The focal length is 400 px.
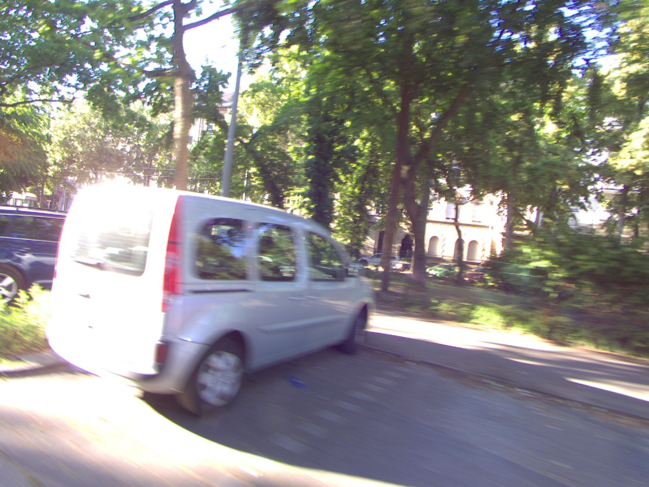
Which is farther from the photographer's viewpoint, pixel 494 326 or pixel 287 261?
pixel 494 326

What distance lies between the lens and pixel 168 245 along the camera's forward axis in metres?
2.70

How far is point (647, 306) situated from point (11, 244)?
1086cm

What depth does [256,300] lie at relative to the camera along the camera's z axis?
3.55 metres

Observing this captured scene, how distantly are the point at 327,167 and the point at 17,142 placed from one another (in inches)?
1005

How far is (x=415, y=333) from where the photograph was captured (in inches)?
277

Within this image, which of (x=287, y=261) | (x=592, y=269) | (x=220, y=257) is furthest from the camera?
(x=592, y=269)

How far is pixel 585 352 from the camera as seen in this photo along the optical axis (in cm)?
718

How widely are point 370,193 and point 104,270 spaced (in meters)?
16.0

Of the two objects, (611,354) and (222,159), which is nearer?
(611,354)

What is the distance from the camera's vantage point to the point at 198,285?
3000 mm

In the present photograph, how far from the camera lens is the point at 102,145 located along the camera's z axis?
38011mm

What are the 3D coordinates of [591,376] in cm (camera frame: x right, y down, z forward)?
(368, 177, 560)

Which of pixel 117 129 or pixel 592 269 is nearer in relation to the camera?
pixel 592 269

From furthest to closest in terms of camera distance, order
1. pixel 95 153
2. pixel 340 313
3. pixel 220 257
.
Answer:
pixel 95 153 → pixel 340 313 → pixel 220 257

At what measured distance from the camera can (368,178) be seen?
18.1m

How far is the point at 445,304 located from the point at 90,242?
300 inches

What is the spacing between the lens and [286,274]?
4.35 m

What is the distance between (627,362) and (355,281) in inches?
202

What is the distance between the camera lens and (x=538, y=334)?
802cm

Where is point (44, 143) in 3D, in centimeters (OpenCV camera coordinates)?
(-2328, -792, 3267)

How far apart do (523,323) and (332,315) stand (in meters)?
5.39

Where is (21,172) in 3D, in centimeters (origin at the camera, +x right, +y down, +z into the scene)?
(-2022, -456, 2618)
